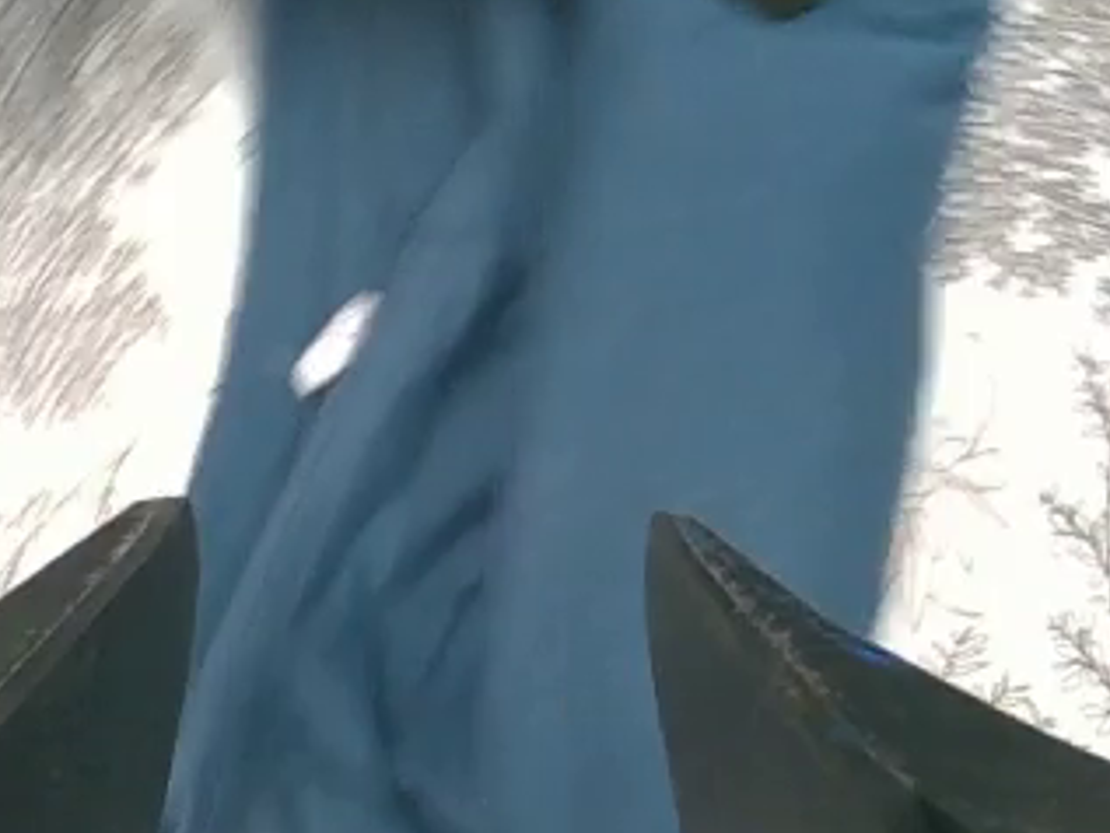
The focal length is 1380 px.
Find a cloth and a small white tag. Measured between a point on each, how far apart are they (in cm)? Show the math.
Cloth: pixel (632, 204), depth ~ 25.7 cm
Small white tag: pixel (327, 358), depth ~ 27.2 cm
Difference in the image plane ~ 6.5 cm
Depth difference = 27.2 - 25.7 = 1.5 cm
Total distance = sqrt(difference in the image plane**2 + depth difference**2) = sqrt(6.5**2 + 1.5**2) = 6.7 cm
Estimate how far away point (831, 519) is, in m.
0.253
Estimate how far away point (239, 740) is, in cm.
26.0
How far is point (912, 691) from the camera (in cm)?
9.4
